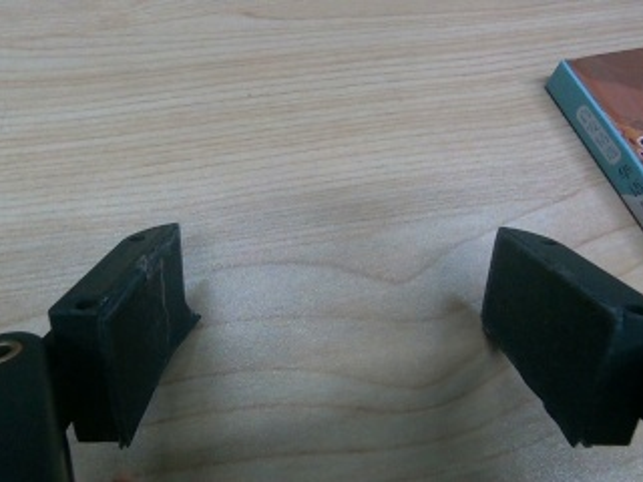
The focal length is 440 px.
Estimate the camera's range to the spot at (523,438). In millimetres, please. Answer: 95 millimetres, roughly.
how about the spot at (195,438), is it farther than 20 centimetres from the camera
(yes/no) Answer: No.
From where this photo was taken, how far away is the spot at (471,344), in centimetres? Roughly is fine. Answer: Around 10 centimetres.
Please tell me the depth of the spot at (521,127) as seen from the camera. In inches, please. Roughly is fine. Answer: About 5 inches from the camera.
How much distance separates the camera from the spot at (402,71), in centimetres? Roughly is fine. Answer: It's roughly 14 centimetres from the lens.
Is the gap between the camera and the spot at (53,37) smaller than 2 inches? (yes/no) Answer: No.
